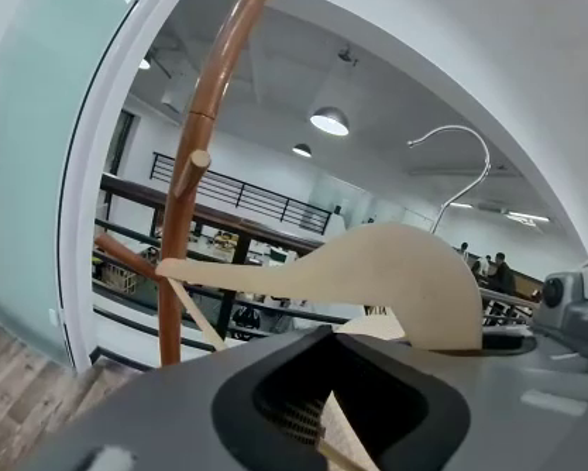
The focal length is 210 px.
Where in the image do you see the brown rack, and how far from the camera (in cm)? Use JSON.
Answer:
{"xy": [212, 107], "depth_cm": 21.9}

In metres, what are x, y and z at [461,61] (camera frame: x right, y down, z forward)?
(1.057, -1.162, 0.874)

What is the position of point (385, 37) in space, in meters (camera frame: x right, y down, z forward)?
(0.457, -1.092, 0.823)

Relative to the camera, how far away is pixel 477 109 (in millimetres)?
990

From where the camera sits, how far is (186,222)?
0.250m

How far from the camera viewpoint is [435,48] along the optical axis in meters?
0.837

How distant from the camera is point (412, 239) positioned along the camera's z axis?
102 mm

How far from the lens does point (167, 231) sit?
24.5cm

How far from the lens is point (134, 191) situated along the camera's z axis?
0.930m

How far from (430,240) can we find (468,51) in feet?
6.148

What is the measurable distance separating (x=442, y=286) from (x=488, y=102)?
5.868 feet

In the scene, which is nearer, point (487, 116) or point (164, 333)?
point (164, 333)

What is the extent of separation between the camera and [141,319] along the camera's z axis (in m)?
1.318

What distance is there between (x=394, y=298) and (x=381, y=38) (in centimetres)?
141.1

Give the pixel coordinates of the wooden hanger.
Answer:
(375, 277)

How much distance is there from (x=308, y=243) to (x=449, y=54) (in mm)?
1502

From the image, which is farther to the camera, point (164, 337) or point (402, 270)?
point (164, 337)

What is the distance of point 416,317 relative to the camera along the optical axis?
0.095 meters
